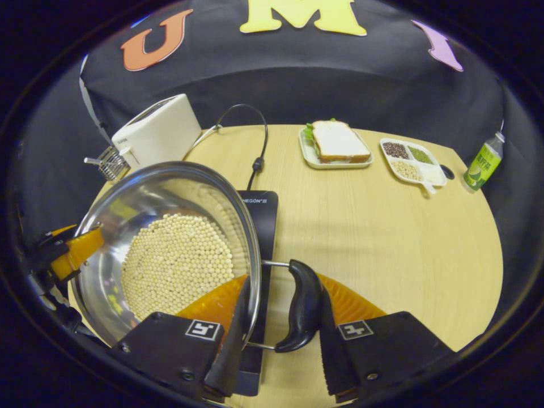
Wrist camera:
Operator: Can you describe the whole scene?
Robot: A light wooden table stands in front of a dark cloth backdrop with large colorful letters on it. A metal pan of small pale pieces is in the foreground, with its black handle between the gripper's orange fingers. Farther back are a white appliance, a sandwich on a plate, a divided dish with different fillings and a green-labeled bottle.
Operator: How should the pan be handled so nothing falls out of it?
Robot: Grip it firmly by the handle, keep it level and move it slowly.
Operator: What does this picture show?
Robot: A gripper holds the handle of a metal pan containing many small pale round pieces, over a light wooden table with a sandwich, a divided dish, a bottle and a white appliance on it.
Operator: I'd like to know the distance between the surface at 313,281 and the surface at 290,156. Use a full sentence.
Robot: Measured point to point, the surface at 313,281 and the surface at 290,156 are 324 mm apart.
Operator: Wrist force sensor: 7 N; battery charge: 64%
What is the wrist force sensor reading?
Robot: The wrist force sensor reads 7 N.
